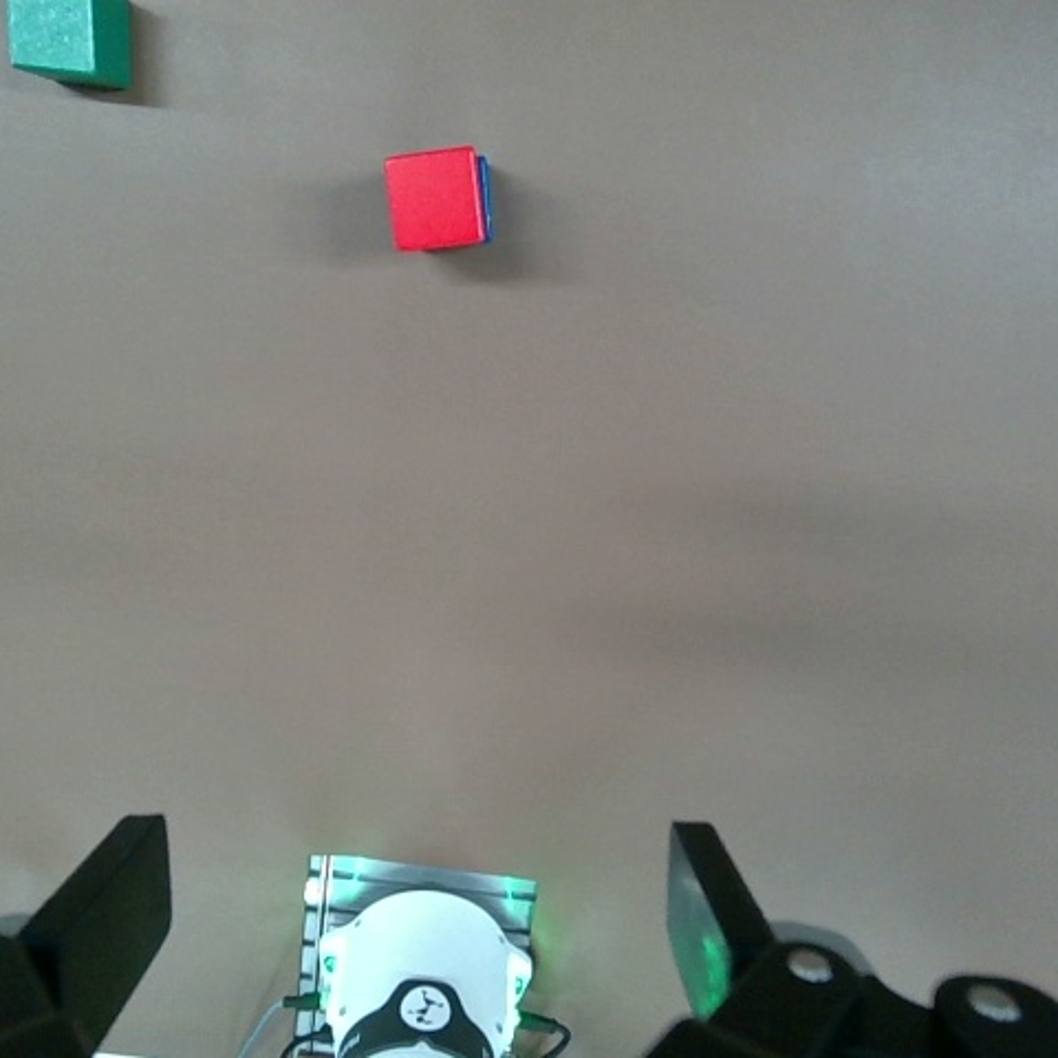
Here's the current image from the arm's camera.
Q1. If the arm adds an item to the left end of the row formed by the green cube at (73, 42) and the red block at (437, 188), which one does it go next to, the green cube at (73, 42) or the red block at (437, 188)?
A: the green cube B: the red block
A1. A

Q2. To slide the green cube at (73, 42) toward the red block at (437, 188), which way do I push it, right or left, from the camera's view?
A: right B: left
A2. A

